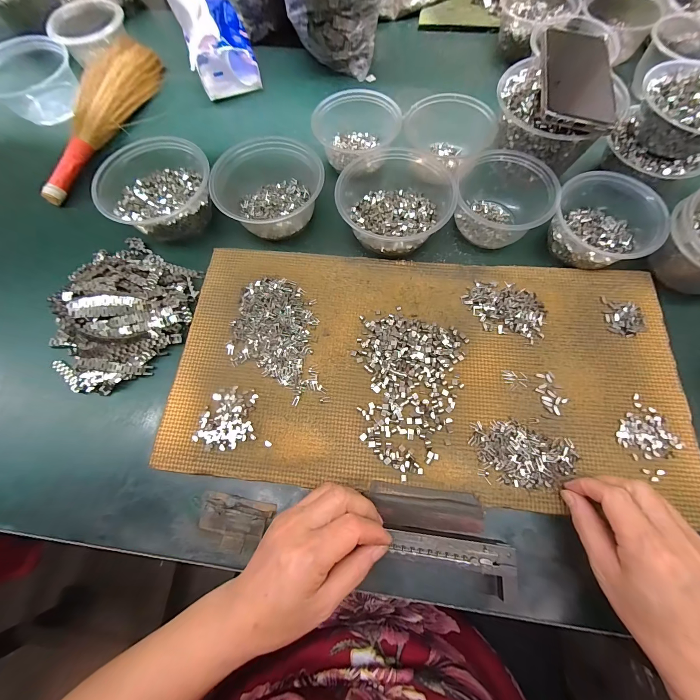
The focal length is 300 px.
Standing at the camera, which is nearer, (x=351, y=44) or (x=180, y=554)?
(x=180, y=554)

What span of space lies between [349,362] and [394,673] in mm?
267

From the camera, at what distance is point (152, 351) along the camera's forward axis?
0.339 metres

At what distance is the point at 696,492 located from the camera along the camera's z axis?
0.276m

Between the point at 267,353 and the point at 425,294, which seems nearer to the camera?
the point at 267,353

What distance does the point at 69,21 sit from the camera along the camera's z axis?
0.475 meters

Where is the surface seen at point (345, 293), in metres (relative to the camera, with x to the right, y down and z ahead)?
(-0.005, -0.067, 0.363)

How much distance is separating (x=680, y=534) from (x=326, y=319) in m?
0.339

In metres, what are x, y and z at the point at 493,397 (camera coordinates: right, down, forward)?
(0.148, 0.049, 0.314)

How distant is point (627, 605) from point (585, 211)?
0.401 meters

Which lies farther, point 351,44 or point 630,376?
point 351,44

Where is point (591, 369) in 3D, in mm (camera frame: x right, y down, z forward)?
(256, 20, 320)

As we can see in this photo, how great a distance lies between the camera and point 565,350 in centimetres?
32.8

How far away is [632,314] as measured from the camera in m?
0.333

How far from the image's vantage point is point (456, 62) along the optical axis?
0.504 metres

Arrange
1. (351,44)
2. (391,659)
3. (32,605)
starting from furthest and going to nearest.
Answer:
(32,605) → (351,44) → (391,659)

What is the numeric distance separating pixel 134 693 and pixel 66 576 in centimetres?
101.5

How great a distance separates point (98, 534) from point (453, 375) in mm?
379

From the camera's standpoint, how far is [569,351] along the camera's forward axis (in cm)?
32.7

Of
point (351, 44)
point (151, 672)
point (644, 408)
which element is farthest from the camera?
point (351, 44)

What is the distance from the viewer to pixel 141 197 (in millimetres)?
394

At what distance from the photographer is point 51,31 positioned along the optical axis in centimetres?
45.5

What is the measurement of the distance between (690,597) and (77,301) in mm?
558
